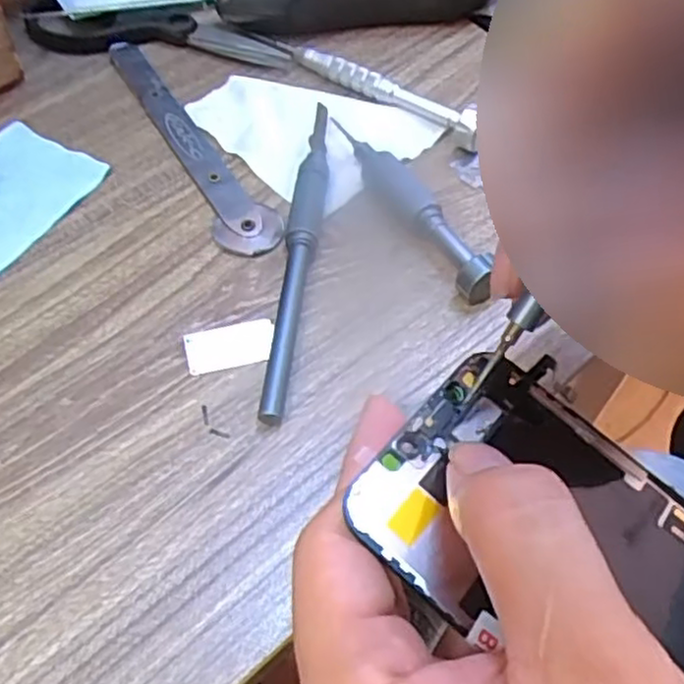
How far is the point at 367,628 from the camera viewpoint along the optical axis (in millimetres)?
149

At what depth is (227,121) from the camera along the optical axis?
0.315 metres

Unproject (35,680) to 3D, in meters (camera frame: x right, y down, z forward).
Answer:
(-0.082, 0.091, 0.192)

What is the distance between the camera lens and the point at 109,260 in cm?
27.3

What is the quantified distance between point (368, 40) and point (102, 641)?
0.954 feet

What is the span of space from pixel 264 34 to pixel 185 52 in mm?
39

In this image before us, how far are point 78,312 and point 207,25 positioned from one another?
17.4 cm

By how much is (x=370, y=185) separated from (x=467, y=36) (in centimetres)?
12.2

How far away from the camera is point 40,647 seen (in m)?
0.197

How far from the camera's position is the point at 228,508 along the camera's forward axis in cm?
22.1

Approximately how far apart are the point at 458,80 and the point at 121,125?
15.7 cm

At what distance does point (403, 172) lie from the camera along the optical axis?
0.288 meters

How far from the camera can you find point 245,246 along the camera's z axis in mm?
277

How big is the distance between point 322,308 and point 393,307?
0.086 feet

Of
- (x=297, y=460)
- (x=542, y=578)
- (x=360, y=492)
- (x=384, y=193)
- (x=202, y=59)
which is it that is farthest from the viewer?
(x=202, y=59)

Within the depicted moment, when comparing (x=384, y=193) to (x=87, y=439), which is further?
(x=384, y=193)

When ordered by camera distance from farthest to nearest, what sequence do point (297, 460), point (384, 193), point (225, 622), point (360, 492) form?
point (384, 193), point (297, 460), point (225, 622), point (360, 492)

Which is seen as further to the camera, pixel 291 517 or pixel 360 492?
pixel 291 517

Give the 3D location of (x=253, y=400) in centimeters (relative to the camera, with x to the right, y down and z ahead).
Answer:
(-3.0, 2.0, 24.2)

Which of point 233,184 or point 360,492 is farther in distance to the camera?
point 233,184

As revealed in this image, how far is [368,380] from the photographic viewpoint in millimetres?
248

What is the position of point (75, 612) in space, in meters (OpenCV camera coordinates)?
(-0.075, 0.076, 0.202)

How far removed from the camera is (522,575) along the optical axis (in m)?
0.140
